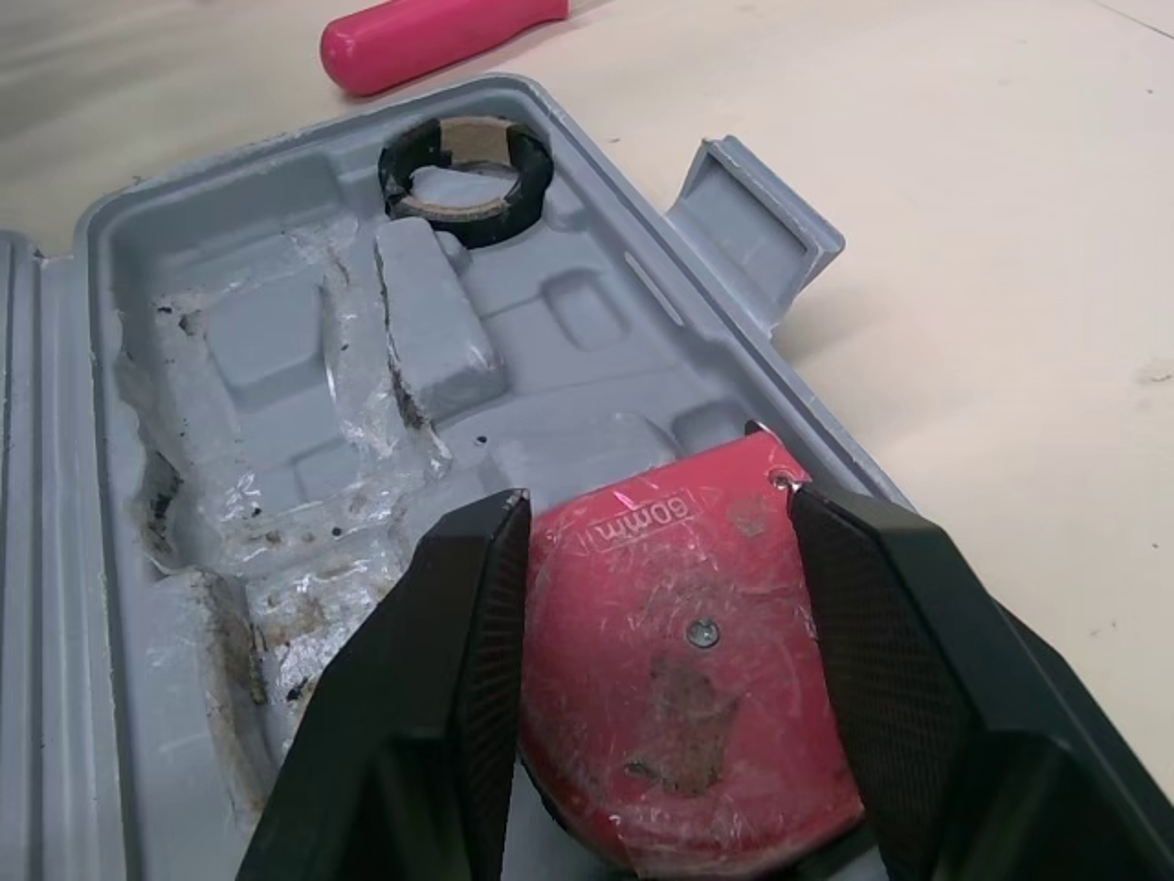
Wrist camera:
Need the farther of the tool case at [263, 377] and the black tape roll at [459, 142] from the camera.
The black tape roll.
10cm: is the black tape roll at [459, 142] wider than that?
No.
